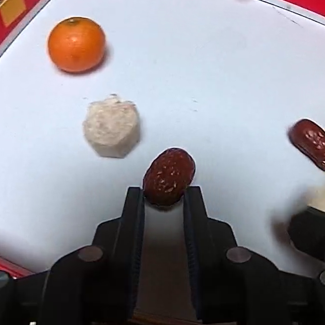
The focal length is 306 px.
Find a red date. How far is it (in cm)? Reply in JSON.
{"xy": [313, 143], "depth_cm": 14.2}
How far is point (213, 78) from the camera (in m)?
0.175
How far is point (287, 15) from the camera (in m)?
0.236
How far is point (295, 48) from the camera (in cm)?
20.8
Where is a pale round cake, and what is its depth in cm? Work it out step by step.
Position in the image: (111, 128)
Opposite edges: (83, 124), (140, 127)
Size in pixels = √((140 - 83)² + (127 - 124)²) = 57 px
Real size ≈ 2.4 cm
Distance = focal length × real size / size in pixels = 306 × 2.4 / 57 = 12.9 cm
